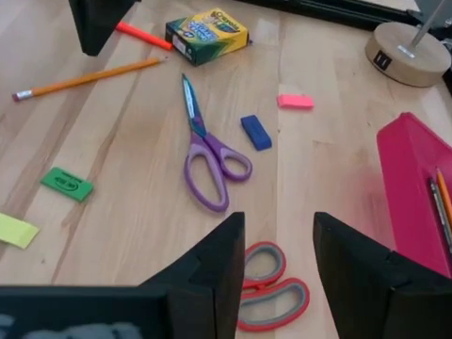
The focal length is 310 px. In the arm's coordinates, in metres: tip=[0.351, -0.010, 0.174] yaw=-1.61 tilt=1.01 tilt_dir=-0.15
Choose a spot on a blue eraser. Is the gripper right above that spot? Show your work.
Blue eraser: at (252, 127)
Going straight down, the gripper lands at: (224, 322)
Gap right in the image ≈ 0.023 m
Gap up in the image ≈ 0.217 m
Image right, in the arm's axes = (cos(yaw), sin(yaw)) = (cos(-1.61), sin(-1.61)) = (-0.039, -0.999)
Image up, in the arm's axes = (-sin(yaw), cos(yaw)) = (0.999, -0.039)
Move = gap right * image right + gap up * image up = 0.023 * (-0.039, -0.999) + 0.217 * (0.999, -0.039) = (0.216, -0.031) m
New position = tip + move = (0.351, -0.010) + (0.216, -0.031) = (0.567, -0.041) m
Length of the move = sqrt(0.216^2 + (-0.031)^2) = 0.218 m
Lined up (within 0.02 m)? 0.218 >= 0.02, so no
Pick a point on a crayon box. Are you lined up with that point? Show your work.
Crayon box: at (206, 34)
Going straight down, the gripper lands at: (224, 322)
Gap right in the image ≈ -0.048 m
Gap up in the image ≈ 0.367 m
Image right, in the arm's axes = (cos(yaw), sin(yaw)) = (cos(-1.61), sin(-1.61)) = (-0.039, -0.999)
Image up, in the arm's axes = (-sin(yaw), cos(yaw)) = (0.999, -0.039)
Move = gap right * image right + gap up * image up = -0.048 * (-0.039, -0.999) + 0.367 * (0.999, -0.039) = (0.369, 0.034) m
New position = tip + move = (0.351, -0.010) + (0.369, 0.034) = (0.720, 0.024) m
Length of the move = sqrt(0.369^2 + 0.034^2) = 0.371 m
Lined up (within 0.02 m)? 0.371 >= 0.02, so no
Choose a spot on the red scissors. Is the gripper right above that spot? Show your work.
Red scissors: at (267, 291)
Going straight down, the gripper lands at: (224, 322)
Gap right in the image ≈ 0.036 m
Gap up in the image ≈ 0.024 m
Image right, in the arm's axes = (cos(yaw), sin(yaw)) = (cos(-1.61), sin(-1.61)) = (-0.039, -0.999)
Image up, in the arm's axes = (-sin(yaw), cos(yaw)) = (0.999, -0.039)
Move = gap right * image right + gap up * image up = 0.036 * (-0.039, -0.999) + 0.024 * (0.999, -0.039) = (0.023, -0.037) m
New position = tip + move = (0.351, -0.010) + (0.023, -0.037) = (0.374, -0.047) m
Length of the move = sqrt(0.023^2 + (-0.037)^2) = 0.044 m
Lined up (within 0.02 m)? 0.044 >= 0.02, so no
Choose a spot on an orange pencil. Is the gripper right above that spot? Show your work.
Orange pencil: at (39, 90)
Going straight down, the gripper lands at: (224, 322)
Gap right in the image ≈ -0.229 m
Gap up in the image ≈ 0.232 m
Image right, in the arm's axes = (cos(yaw), sin(yaw)) = (cos(-1.61), sin(-1.61)) = (-0.039, -0.999)
Image up, in the arm's axes = (-sin(yaw), cos(yaw)) = (0.999, -0.039)
Move = gap right * image right + gap up * image up = -0.229 * (-0.039, -0.999) + 0.232 * (0.999, -0.039) = (0.241, 0.220) m
New position = tip + move = (0.351, -0.010) + (0.241, 0.220) = (0.592, 0.210) m
Length of the move = sqrt(0.241^2 + 0.220^2) = 0.326 m
Lined up (within 0.02 m)? 0.326 >= 0.02, so no
